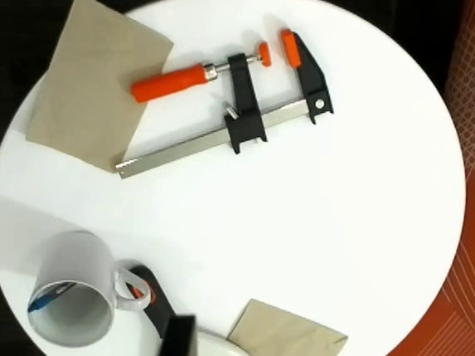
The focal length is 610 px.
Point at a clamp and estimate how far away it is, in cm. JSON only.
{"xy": [247, 106], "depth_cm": 67.1}
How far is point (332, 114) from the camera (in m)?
0.71
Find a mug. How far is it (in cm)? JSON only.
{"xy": [75, 256], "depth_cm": 67.9}
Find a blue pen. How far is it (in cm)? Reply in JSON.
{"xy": [50, 295], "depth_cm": 66.2}
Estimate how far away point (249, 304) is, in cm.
83.2
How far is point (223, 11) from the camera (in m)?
0.63
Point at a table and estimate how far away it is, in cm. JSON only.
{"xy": [346, 234], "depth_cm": 79.9}
